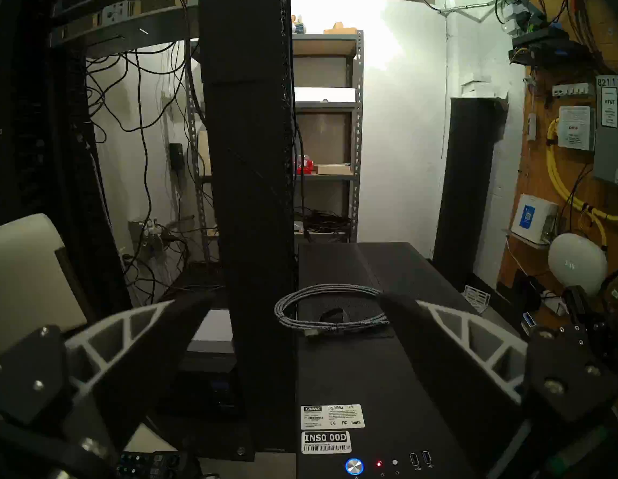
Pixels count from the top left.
[INFO] deeper of the point at (317, 415) and the point at (342, 135): the point at (342, 135)
[INFO] nearer item, the point at (193, 265) vs the point at (307, 184): the point at (193, 265)
[INFO] distance from the point at (342, 135) to the point at (499, 52): 1.1 m
[INFO] the point at (499, 52) camera depth: 1.3 m
[INFO] estimated depth of the point at (542, 171): 1.1 m
